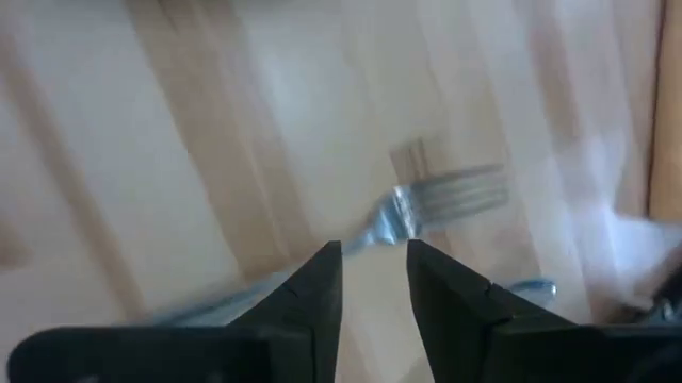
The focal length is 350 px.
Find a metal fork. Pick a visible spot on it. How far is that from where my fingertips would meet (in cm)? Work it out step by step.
Where the fingertips would meet: at (375, 252), depth ≈ 10.9 cm
Metal fork: at (427, 203), depth ≈ 19.1 cm
Ahead = object depth - fingertip depth = 19.1 - 10.9 = 8.2 cm
Right of the fingertips ≈ 3.7 cm
Down from the fingertips ≈ -1.3 cm
Distance = sqrt(ahead^2 + right^2 + down^2) = sqrt(8.2^2 + 3.7^2 + (-1.3)^2) = 9.1 cm
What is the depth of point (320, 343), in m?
0.06
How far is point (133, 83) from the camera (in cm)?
12.9
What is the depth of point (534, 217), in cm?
23.1
